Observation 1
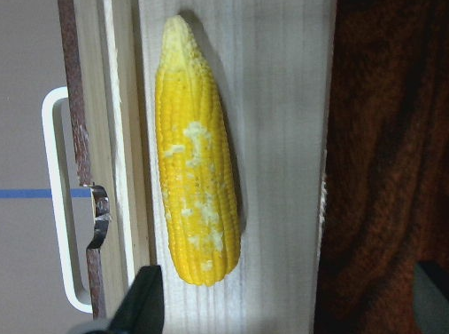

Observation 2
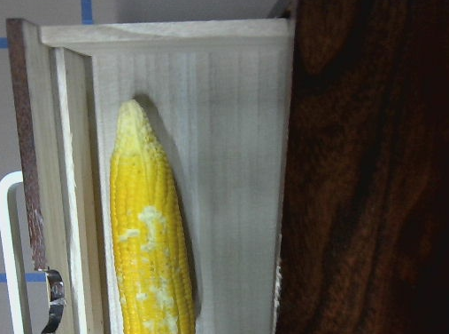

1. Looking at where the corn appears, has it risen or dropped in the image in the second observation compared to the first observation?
dropped
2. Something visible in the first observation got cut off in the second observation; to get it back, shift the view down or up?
down
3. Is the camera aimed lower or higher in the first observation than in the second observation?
lower
